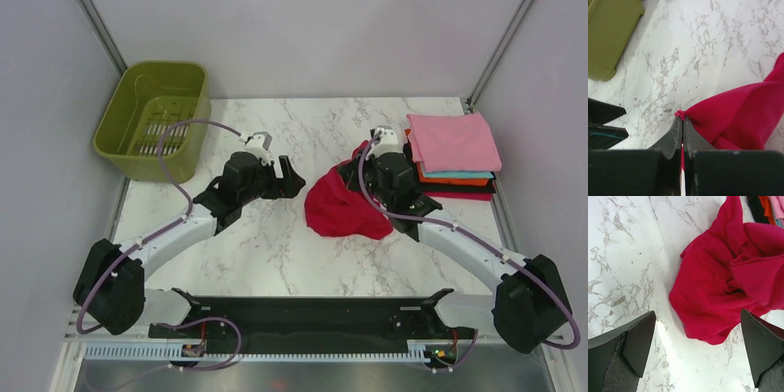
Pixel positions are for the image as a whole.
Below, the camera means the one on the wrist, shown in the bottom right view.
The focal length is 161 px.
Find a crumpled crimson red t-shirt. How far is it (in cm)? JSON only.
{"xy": [730, 285], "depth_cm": 24.7}
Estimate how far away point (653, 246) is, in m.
0.30
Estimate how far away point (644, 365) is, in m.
0.12
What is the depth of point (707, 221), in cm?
37.5
